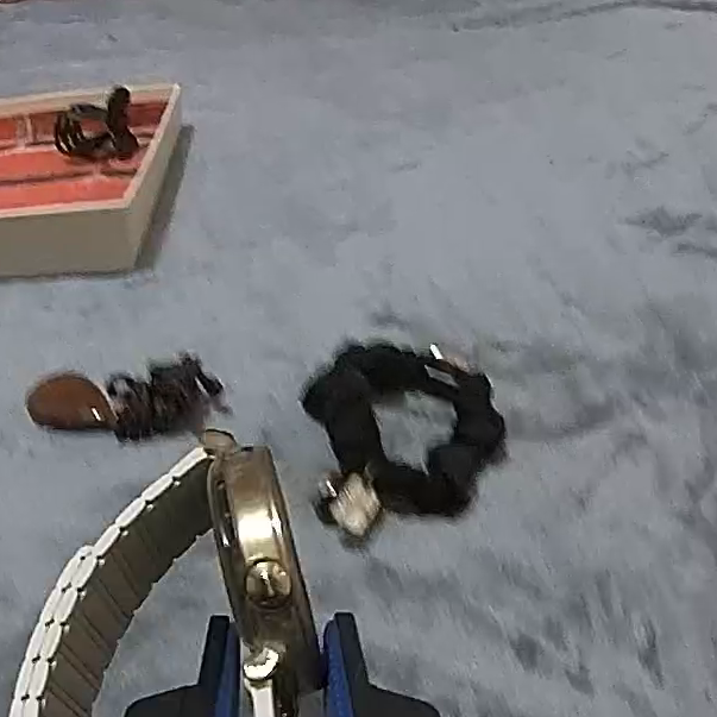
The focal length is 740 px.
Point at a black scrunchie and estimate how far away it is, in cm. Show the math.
Location: (368, 373)
Edges: (320, 373), (482, 469)
Span in the image = √((482 - 320)² + (469 - 373)²) = 188 px
Physical span ≈ 5.8 cm
Depth = focal length × physical span / span in the image = 740 × 5.8 / 188 = 22.8 cm
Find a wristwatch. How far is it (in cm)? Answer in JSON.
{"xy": [222, 491], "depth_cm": 12.2}
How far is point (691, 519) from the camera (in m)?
0.205
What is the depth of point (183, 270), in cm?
32.1
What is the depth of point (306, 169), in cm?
41.3
